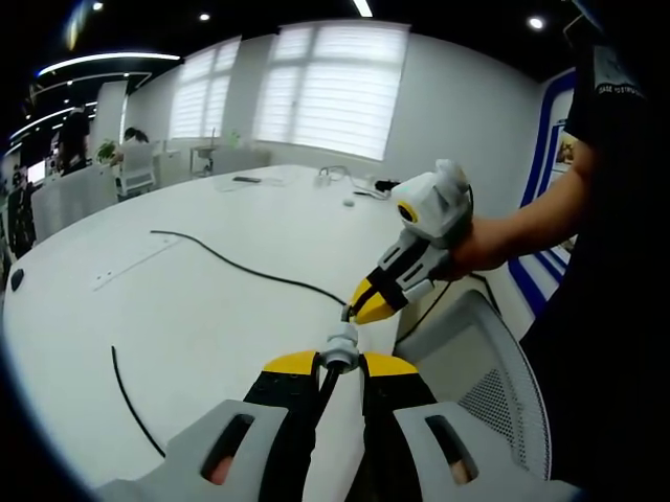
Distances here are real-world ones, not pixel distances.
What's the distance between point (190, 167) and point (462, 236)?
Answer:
It's about 12.4ft.
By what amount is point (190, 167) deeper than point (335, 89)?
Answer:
About 2.0ft further away.
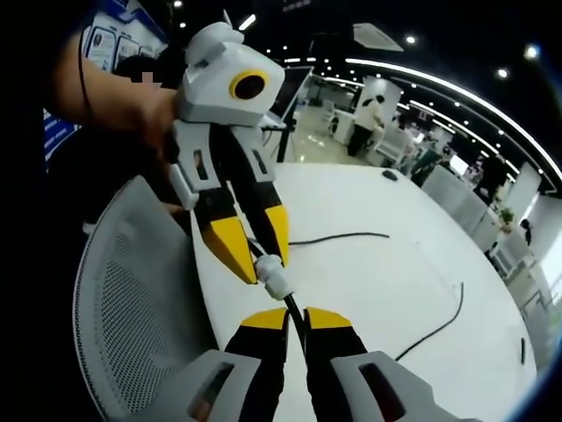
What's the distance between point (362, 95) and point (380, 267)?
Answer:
It's about 21.3ft.
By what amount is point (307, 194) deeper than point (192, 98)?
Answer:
About 1.5ft further away.
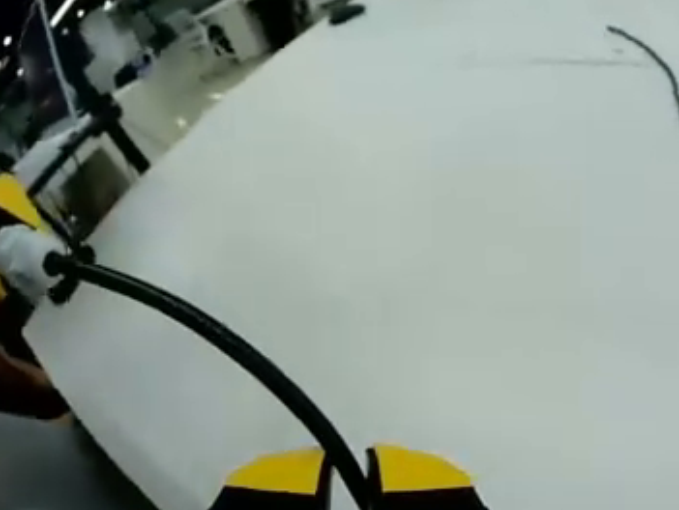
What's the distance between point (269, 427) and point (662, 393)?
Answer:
It's about 0.8ft.
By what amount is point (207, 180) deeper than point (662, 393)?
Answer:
About 1.2ft further away.
